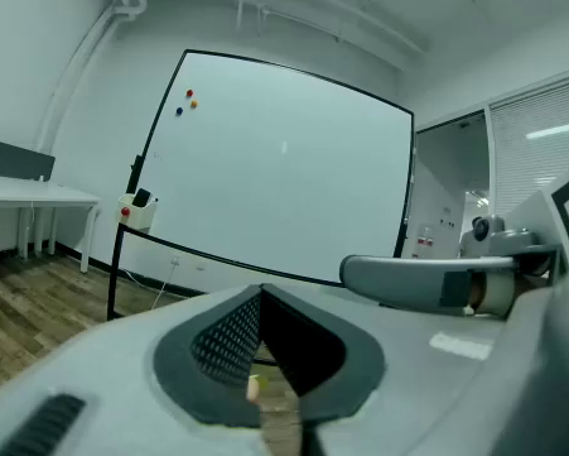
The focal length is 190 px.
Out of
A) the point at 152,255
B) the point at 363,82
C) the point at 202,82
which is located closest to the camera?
the point at 202,82

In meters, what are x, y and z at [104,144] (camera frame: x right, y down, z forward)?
(-1.705, -0.743, 1.207)

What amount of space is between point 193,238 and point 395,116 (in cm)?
106.6

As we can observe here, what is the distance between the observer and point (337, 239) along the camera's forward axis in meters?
0.79

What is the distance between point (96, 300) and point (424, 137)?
149.53 inches

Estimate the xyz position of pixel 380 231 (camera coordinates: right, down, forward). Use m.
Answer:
(0.419, 0.024, 0.817)

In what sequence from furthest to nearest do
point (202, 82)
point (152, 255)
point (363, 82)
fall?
point (363, 82)
point (152, 255)
point (202, 82)

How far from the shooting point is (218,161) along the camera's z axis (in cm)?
67.3

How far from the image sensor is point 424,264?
0.323ft

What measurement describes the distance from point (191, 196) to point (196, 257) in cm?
117.1

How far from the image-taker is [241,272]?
177.9cm

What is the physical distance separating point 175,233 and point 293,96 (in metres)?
0.75

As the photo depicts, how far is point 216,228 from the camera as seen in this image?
0.70 meters

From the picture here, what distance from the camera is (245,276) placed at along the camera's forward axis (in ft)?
5.88

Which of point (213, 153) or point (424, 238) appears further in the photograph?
point (424, 238)

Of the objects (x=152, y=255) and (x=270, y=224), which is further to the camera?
(x=152, y=255)

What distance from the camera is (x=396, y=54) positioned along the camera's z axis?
5.429 ft

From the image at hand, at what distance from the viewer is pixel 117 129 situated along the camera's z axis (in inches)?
48.16

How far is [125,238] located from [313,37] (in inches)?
124.31

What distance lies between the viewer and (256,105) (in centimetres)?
66.9

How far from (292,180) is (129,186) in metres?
0.68

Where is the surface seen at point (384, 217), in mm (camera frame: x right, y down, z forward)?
(438, -35, 813)

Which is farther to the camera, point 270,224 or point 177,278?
point 177,278
